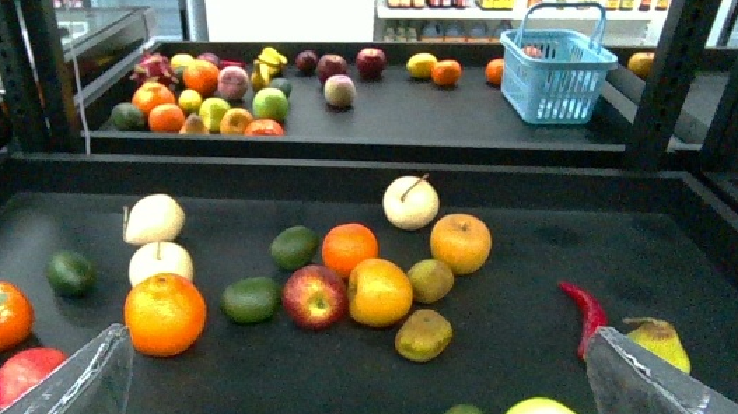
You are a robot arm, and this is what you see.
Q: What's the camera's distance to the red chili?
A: 71.4 centimetres
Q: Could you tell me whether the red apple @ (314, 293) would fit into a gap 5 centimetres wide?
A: no
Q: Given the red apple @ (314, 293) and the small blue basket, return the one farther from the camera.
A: the small blue basket
